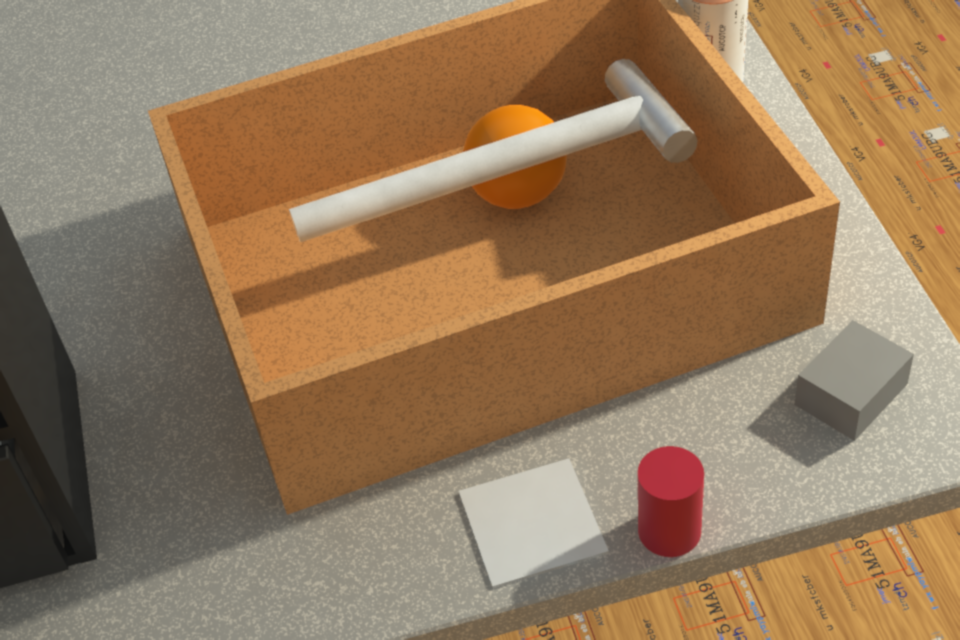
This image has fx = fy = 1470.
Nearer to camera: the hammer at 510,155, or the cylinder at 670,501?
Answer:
The cylinder
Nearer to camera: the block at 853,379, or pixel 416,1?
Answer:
The block at 853,379
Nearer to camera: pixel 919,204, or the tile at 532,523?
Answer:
The tile at 532,523
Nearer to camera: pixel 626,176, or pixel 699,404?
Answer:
Pixel 699,404
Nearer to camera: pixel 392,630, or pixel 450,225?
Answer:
Pixel 392,630
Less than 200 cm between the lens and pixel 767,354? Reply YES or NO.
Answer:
YES
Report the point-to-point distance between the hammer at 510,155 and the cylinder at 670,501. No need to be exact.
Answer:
30 cm
